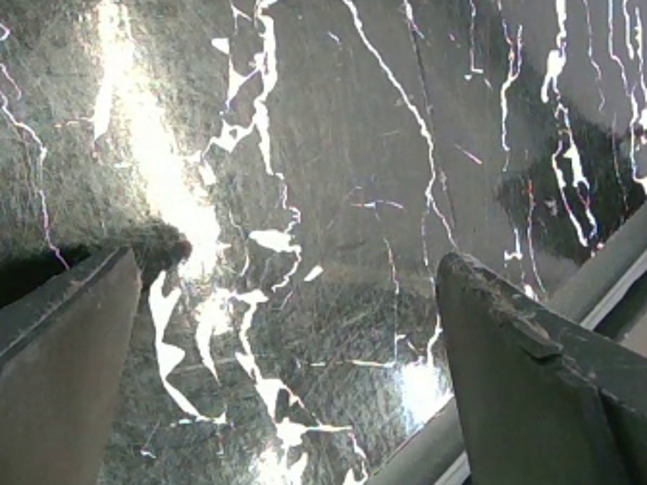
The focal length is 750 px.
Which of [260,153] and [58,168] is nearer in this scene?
[58,168]

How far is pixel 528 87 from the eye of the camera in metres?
0.258

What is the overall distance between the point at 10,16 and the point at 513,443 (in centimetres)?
11.1

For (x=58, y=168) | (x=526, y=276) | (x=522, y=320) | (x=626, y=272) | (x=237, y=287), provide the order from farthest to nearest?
(x=626, y=272), (x=526, y=276), (x=237, y=287), (x=58, y=168), (x=522, y=320)

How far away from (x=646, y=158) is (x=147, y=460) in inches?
10.14

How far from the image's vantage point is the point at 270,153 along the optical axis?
7.03 inches

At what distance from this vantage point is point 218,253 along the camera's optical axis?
0.171 m

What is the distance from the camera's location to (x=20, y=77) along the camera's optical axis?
0.134 m

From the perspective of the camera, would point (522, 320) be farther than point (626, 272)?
No

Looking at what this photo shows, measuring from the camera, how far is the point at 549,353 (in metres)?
0.099

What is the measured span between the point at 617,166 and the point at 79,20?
238mm

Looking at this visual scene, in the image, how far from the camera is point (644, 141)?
1.071ft

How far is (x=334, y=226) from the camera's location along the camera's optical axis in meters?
0.196

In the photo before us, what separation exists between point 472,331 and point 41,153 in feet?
0.279

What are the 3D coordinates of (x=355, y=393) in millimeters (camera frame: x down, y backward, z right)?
(40, -207, 8)

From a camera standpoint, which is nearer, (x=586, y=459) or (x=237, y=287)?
(x=586, y=459)

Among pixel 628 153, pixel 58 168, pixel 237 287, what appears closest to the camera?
pixel 58 168

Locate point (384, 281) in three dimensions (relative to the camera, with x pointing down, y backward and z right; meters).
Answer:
(0.011, -0.212, 0.017)

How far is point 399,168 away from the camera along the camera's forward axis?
0.213m

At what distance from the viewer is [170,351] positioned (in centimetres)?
16.4

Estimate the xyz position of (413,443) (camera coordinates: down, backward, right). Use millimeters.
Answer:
(63, -244, 28)

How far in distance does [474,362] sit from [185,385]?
0.068m

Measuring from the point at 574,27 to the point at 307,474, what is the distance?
189mm
